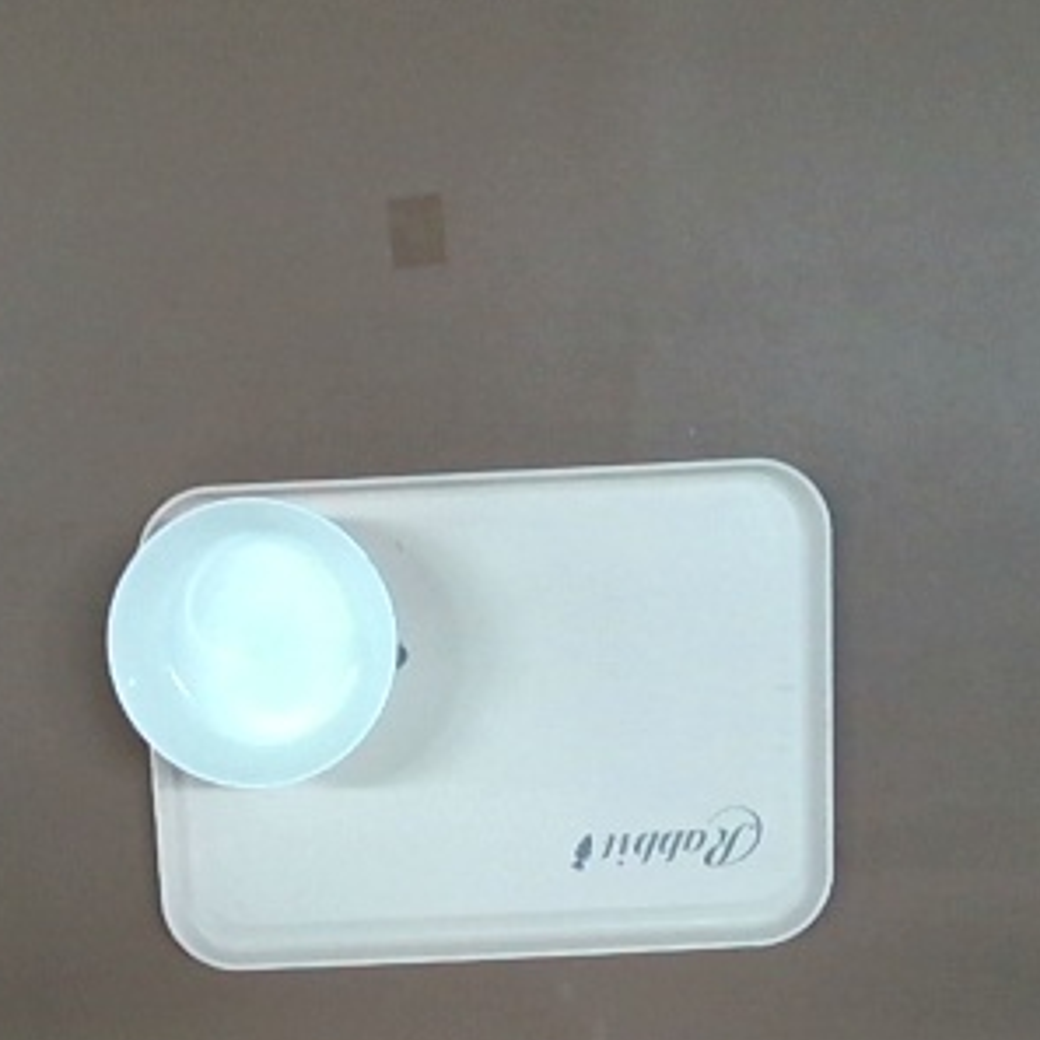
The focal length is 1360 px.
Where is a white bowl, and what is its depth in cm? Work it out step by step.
Position in the image: (250, 625)
Edge pixels: (252, 498), (252, 786)
Size in pixels = 786 - 498 = 288 px
Physical size ≈ 12.2 cm
Distance from the camera = focal length · physical size / size in pixels = 1360 · 12.2 / 288 = 57.6 cm
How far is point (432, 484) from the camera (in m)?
0.601
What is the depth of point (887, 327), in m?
0.590
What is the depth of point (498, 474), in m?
0.600
